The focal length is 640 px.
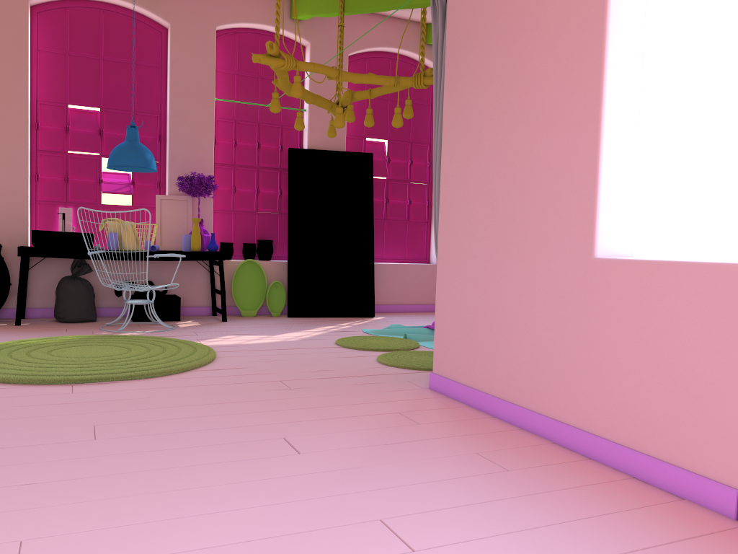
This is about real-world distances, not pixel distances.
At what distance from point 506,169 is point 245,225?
17.8ft

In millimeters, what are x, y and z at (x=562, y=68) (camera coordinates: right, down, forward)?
(956, -1067, 3157)

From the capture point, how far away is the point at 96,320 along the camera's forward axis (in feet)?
23.7

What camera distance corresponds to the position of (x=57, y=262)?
24.1 ft

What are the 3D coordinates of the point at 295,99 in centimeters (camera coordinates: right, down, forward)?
(-100, -248, 861)

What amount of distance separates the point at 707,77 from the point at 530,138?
94 cm

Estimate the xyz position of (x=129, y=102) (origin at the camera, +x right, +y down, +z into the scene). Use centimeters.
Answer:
(-291, -220, 775)

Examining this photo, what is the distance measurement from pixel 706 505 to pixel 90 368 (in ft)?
12.2

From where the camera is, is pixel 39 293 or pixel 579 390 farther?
pixel 39 293

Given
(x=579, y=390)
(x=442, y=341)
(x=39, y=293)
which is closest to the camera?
(x=579, y=390)

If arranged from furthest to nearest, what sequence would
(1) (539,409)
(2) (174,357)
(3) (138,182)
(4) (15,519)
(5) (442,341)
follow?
(3) (138,182)
(2) (174,357)
(5) (442,341)
(1) (539,409)
(4) (15,519)

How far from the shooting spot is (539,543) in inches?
81.6

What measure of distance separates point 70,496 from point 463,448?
169 cm

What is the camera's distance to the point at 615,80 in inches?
116

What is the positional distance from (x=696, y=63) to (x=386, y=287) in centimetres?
615

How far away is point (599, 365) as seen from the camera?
2.92 metres

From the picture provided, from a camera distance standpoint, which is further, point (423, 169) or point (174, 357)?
point (423, 169)

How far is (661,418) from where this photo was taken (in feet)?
8.57

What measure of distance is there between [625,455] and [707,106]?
6.11 feet

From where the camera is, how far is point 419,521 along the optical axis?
2216mm

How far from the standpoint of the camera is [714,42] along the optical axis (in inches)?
130

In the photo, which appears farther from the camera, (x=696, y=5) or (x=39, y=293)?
(x=39, y=293)

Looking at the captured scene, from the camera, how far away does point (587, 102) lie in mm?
3000
